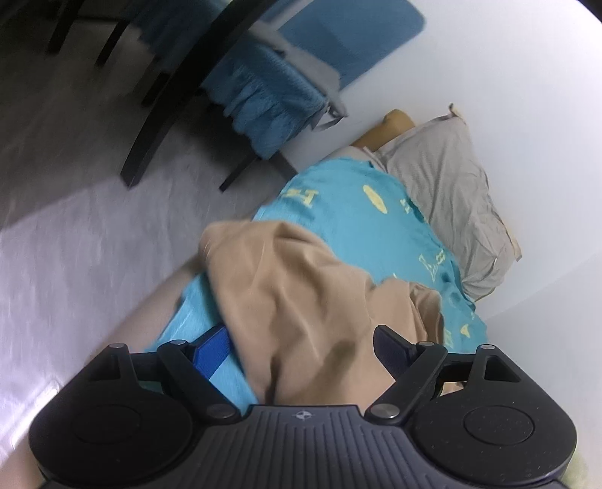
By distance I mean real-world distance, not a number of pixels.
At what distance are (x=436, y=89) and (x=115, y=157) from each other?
1.085 m

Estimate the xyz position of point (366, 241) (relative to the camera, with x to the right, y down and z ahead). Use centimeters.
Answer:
(8.7, -3.0, 38.5)

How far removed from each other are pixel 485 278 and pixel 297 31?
116.5 centimetres

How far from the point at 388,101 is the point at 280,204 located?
2.862 feet

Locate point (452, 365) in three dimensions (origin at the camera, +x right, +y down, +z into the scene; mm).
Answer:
(53, 37, 85)

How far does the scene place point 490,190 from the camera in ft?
3.002

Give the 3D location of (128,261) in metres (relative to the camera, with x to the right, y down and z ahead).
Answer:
(-0.370, -0.001, 0.506)

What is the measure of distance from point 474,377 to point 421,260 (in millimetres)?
521

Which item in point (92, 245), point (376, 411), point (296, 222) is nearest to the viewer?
point (376, 411)

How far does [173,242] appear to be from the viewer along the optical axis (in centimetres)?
62.2

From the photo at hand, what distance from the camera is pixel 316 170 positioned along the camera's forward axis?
450 mm

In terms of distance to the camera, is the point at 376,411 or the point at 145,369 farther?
the point at 145,369

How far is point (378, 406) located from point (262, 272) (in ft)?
0.442

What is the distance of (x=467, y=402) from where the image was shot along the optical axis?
0.187 ft

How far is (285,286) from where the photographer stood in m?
0.185

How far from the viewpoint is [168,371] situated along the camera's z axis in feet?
0.250

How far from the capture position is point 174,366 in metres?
0.080

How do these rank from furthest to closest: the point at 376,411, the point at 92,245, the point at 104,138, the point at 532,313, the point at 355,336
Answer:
the point at 532,313 > the point at 104,138 > the point at 92,245 > the point at 355,336 > the point at 376,411

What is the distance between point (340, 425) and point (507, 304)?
148.3 cm

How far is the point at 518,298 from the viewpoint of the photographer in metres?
1.091

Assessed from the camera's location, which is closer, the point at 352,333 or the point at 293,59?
the point at 352,333

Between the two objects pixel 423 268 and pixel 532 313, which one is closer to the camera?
pixel 423 268

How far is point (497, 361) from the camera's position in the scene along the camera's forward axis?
78 mm
